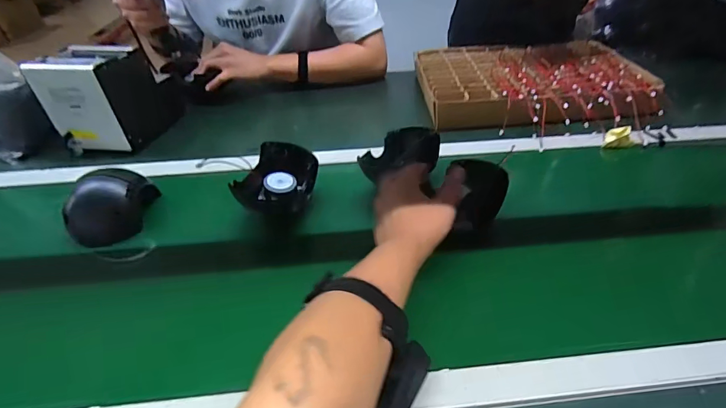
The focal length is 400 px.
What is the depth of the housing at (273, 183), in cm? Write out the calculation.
Endpoints: (228, 184), (315, 184)
Actual span ≈ 12.5 cm
Span in the image = 315 - 228 = 87 px
Depth = focal length · actual span / span in the image = 400 · 12.5 / 87 = 57.5 cm
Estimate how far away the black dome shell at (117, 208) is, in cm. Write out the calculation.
Endpoints: (68, 197), (160, 196)
Actual span ≈ 13.3 cm
Span in the image = √((160 - 68)² + (197 - 196)²) = 92 px
Depth = focal length · actual span / span in the image = 400 · 13.3 / 92 = 57.8 cm
